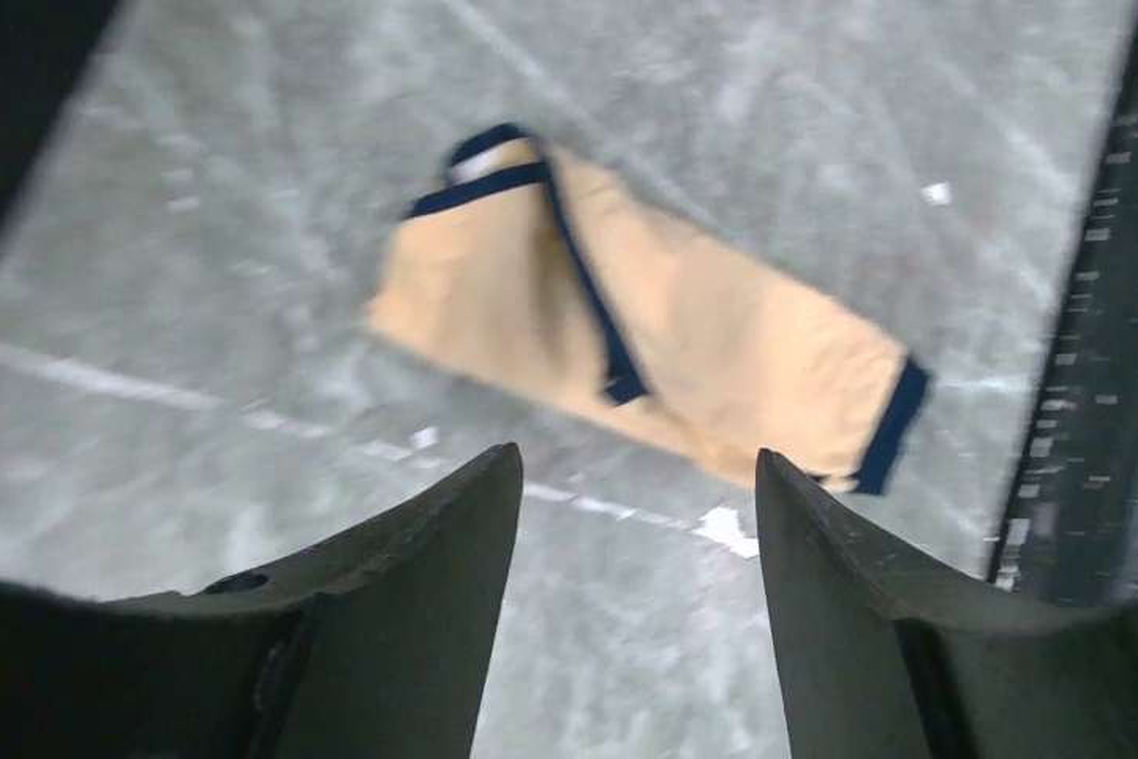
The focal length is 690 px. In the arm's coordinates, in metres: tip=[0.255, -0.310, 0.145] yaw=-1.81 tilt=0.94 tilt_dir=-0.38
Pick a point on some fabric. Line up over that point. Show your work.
Fabric: at (557, 291)
Spot straight below the gripper: (591, 437)
Offset right in the picture ≈ -0.015 m
Offset up in the picture ≈ 0.056 m
Picture right, in the arm's axes = (cos(yaw), sin(yaw)) = (cos(-1.81), sin(-1.81)) = (-0.237, -0.972)
Picture up, in the arm's axes = (-sin(yaw), cos(yaw)) = (0.972, -0.237)
Move = offset right × picture right + offset up × picture up = -0.015 × (-0.237, -0.972) + 0.056 × (0.972, -0.237) = (0.058, 0.001) m
New position = tip + move = (0.255, -0.310) + (0.058, 0.001) = (0.313, -0.309) m
Length of the move = √(0.058² + 0.001²) = 0.058 m
Lined up already (within 0.02 m)? 0.058 ≥ 0.02, so no
